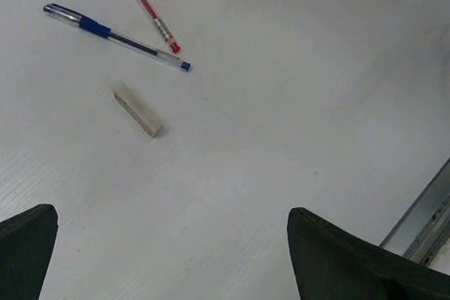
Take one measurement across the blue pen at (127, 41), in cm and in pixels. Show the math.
Actual size ≈ 14.9 cm
Edges: (45, 6), (190, 68)
Size in the image = √((190 − 45)² + (68 − 6)²) = 158 px
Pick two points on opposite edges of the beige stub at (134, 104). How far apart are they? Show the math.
Actual size ≈ 5.6 cm
Edges: (117, 86), (159, 131)
Size in the image = √((159 − 117)² + (131 − 86)²) = 62 px
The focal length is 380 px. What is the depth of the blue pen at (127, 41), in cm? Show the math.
Distance = focal length × actual size ÷ size in the image = 380 × 14.9 ÷ 158 = 35.8 cm
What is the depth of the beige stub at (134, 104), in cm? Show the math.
Distance = focal length × actual size ÷ size in the image = 380 × 5.6 ÷ 62 = 34.3 cm
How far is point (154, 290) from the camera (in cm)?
32.7
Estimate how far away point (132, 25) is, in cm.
37.7
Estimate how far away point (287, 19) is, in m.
0.408
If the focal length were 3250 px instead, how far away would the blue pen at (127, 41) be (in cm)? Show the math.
Distance = focal length × actual size ÷ size in the image = 3250 × 14.9 ÷ 158 = 306.5 cm
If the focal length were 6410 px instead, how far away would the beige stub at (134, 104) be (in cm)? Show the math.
Distance = focal length × actual size ÷ size in the image = 6410 × 5.6 ÷ 62 = 579.0 cm
